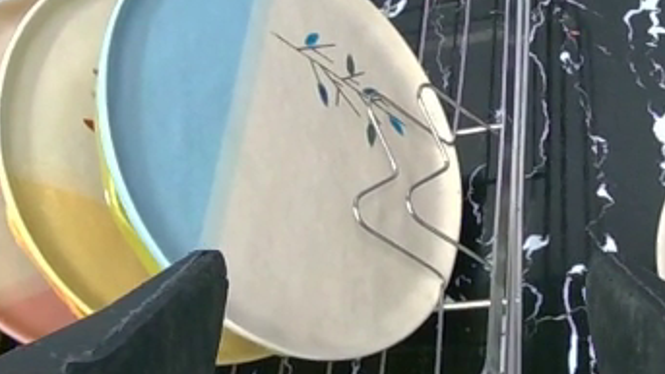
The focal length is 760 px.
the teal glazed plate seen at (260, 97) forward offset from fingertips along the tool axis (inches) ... 6.6
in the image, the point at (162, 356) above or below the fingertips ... below
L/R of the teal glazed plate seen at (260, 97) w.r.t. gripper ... left
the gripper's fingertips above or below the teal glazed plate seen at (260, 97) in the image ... below
